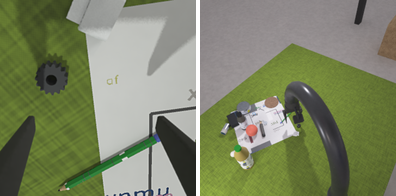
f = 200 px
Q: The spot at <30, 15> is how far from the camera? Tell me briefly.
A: 13.1 cm from the camera.
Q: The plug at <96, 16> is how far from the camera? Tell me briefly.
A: 12.7 cm from the camera.
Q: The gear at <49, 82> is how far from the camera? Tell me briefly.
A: 14.4 cm from the camera.
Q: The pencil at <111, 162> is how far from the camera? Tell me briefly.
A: 18.5 cm from the camera.
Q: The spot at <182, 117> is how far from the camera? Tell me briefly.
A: 18.1 cm from the camera.
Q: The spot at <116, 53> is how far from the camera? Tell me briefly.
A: 14.9 cm from the camera.
